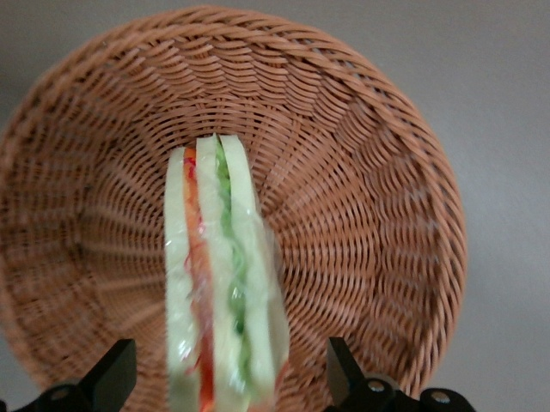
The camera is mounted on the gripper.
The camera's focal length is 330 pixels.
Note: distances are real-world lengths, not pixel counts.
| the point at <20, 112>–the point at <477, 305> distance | 32 centimeters |
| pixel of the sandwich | <222, 282> |
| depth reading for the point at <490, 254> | 24 centimeters |
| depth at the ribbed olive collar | ribbed olive collar not visible |
